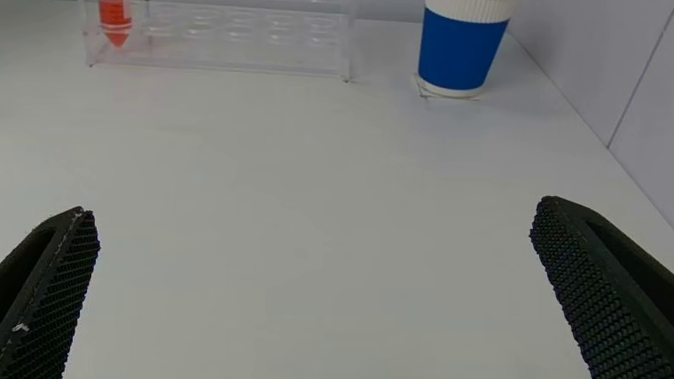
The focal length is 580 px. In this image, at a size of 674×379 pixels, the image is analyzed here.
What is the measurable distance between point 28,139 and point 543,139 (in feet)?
1.281

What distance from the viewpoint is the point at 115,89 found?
47.2cm

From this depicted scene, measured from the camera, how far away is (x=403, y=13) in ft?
2.309

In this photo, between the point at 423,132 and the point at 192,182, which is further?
the point at 423,132

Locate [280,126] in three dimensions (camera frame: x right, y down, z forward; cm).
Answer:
(-4.5, -4.8, 45.1)

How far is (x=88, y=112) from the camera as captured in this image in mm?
436

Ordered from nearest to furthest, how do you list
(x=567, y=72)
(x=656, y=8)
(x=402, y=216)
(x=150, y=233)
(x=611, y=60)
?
(x=150, y=233) → (x=402, y=216) → (x=656, y=8) → (x=611, y=60) → (x=567, y=72)

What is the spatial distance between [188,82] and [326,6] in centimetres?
25.2

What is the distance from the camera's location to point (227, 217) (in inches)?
13.65

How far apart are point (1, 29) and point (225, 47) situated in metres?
0.233

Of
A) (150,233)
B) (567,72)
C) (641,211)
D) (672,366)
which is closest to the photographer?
(672,366)

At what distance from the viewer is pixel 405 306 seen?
0.996ft

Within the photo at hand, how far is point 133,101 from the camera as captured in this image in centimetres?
45.8

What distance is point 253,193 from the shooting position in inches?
14.62

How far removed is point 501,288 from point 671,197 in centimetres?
15.7

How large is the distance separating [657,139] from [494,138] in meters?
0.107

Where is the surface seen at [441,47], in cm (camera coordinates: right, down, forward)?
(8.4, -11.6, 50.3)

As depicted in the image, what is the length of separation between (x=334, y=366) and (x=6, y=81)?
38.2cm

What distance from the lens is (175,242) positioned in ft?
1.055

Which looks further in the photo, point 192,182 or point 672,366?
point 192,182

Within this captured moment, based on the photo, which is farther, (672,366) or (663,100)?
(663,100)

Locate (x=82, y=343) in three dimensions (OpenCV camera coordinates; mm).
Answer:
(-120, 72, 255)

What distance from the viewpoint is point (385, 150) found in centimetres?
43.7
